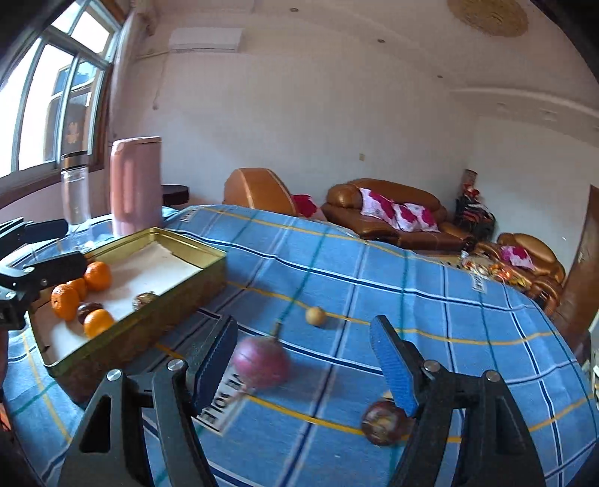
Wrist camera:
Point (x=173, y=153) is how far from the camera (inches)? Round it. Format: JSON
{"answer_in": 78}
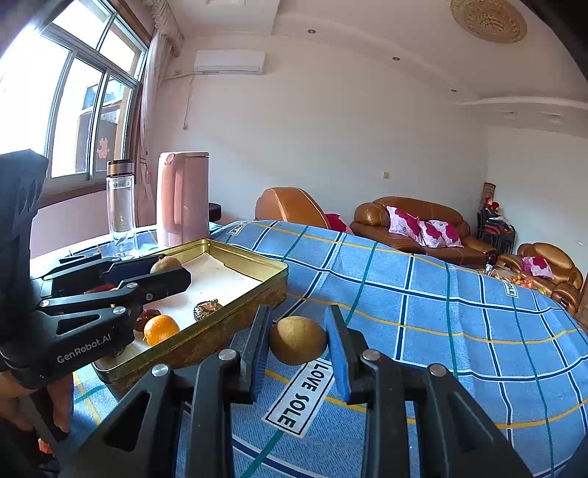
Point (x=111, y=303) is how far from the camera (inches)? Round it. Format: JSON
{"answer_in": 4}
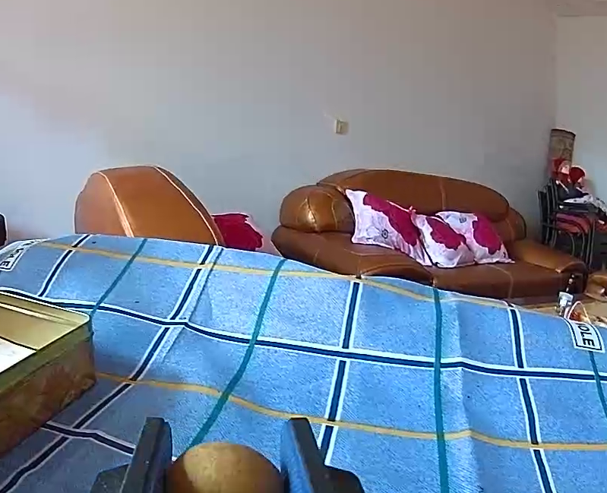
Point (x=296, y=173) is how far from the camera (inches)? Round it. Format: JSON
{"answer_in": 114}
